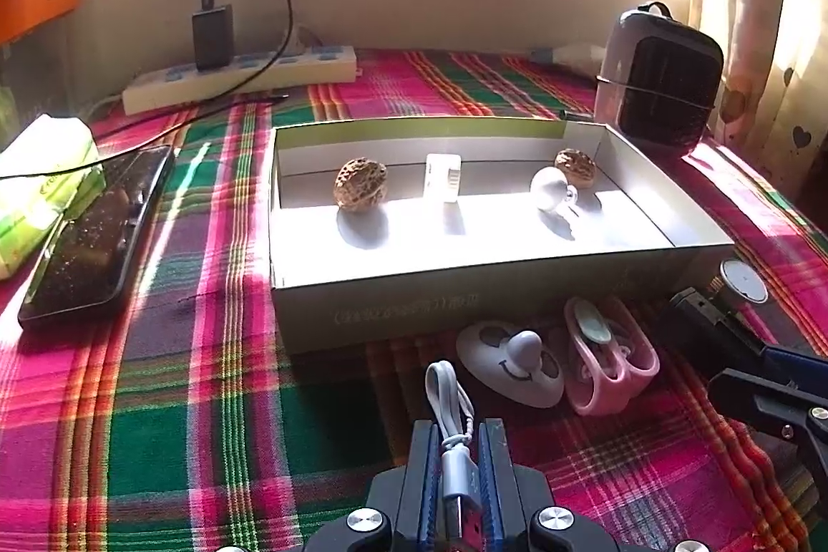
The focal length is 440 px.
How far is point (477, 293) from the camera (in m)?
0.175
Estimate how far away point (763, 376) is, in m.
0.145
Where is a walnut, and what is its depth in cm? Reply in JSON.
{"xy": [358, 187], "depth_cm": 22.0}
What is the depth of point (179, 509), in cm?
12.0
